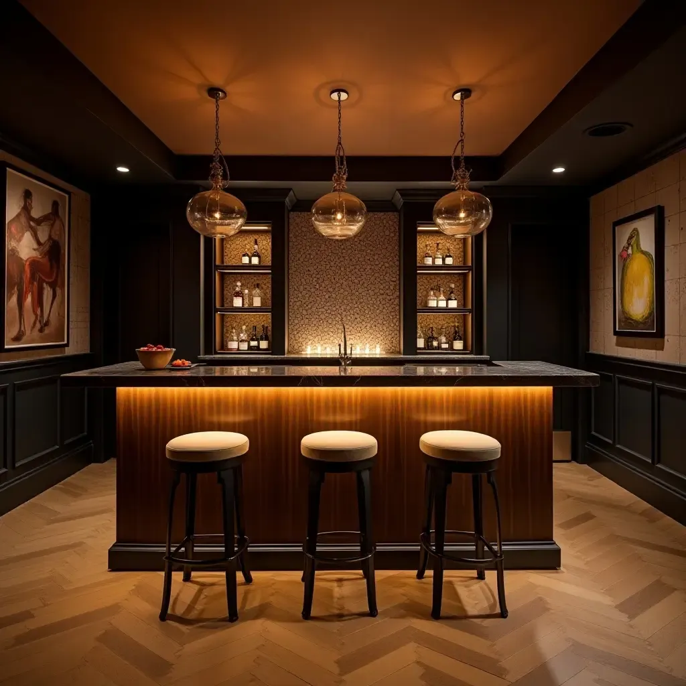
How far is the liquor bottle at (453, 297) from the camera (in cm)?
562.5
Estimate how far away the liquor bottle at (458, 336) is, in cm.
566.4
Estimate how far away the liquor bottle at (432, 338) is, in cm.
566.8
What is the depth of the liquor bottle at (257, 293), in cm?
570.5
